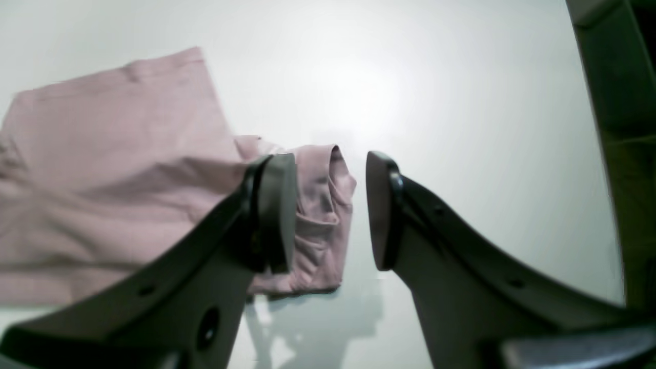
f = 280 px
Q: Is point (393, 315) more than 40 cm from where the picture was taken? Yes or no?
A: No
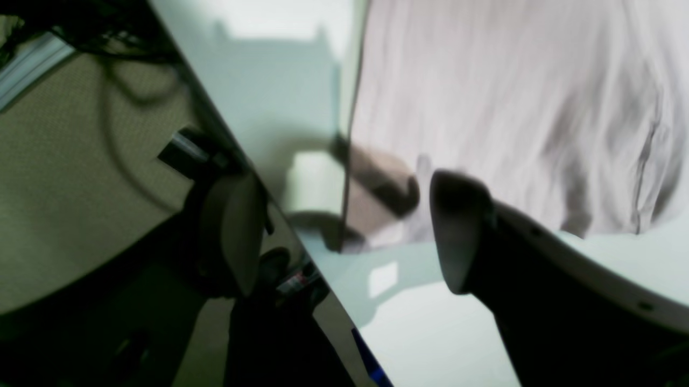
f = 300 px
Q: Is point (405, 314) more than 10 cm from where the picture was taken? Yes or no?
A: Yes
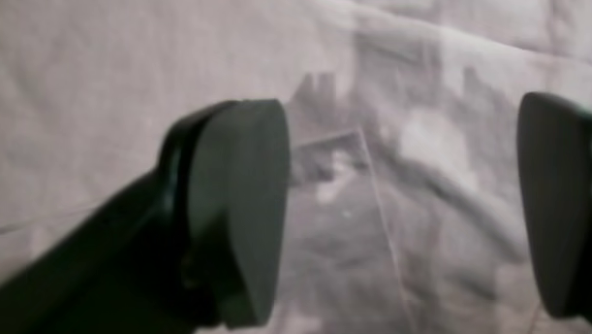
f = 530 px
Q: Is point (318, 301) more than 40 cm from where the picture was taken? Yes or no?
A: No
